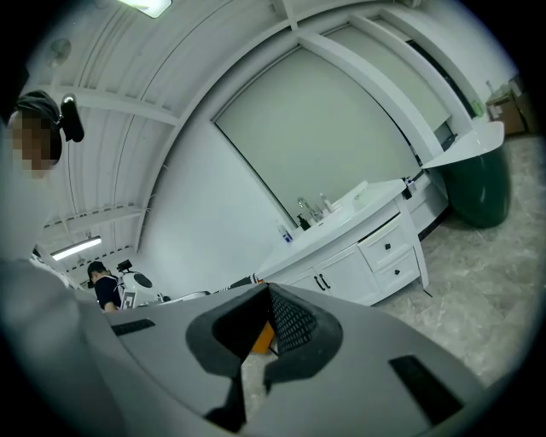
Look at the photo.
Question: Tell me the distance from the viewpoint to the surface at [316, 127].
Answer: roughly 107.7 cm

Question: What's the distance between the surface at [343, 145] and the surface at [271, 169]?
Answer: roughly 75.9 cm

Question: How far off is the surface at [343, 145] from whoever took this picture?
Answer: roughly 104.3 cm

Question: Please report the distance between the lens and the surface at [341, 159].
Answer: roughly 108.0 cm

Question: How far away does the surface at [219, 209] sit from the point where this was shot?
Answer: roughly 141.6 cm

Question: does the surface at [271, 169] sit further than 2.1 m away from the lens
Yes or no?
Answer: no

